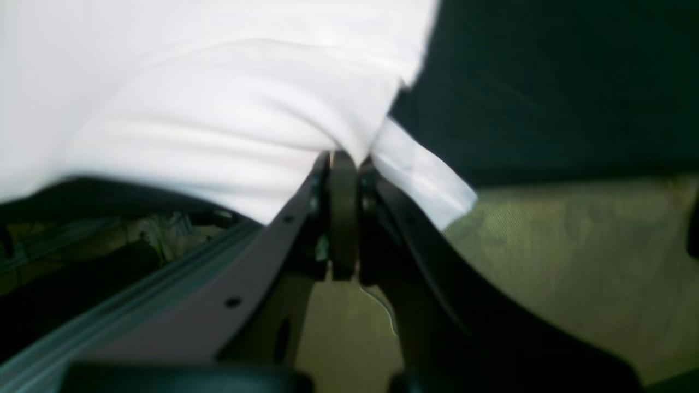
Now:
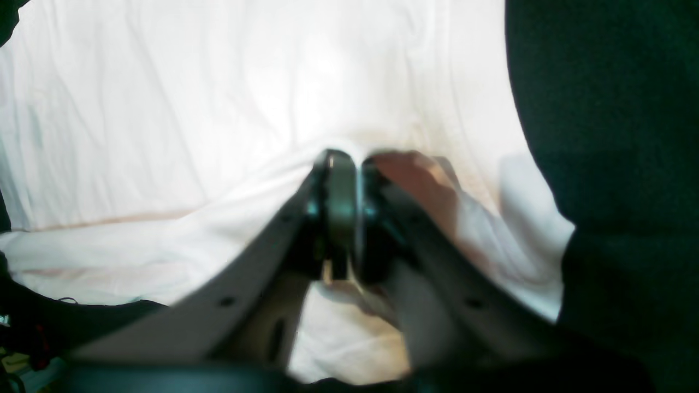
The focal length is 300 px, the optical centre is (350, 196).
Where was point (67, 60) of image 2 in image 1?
out of view
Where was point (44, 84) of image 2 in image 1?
out of view
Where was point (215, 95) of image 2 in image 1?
out of view
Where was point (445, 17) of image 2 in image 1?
out of view
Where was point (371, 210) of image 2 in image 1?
on the gripper
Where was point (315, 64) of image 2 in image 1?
out of view
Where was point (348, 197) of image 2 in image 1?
moved
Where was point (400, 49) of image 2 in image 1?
out of view
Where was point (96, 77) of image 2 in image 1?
out of view
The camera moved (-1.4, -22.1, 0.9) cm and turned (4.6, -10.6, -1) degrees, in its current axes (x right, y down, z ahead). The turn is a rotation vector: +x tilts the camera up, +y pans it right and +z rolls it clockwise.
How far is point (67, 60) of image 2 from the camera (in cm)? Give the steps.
Match in image 1: out of view, so can't triangulate
Depth ≈ 27.5 cm
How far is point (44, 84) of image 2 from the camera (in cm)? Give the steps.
Match in image 1: out of view, so can't triangulate
Depth ≈ 30.6 cm
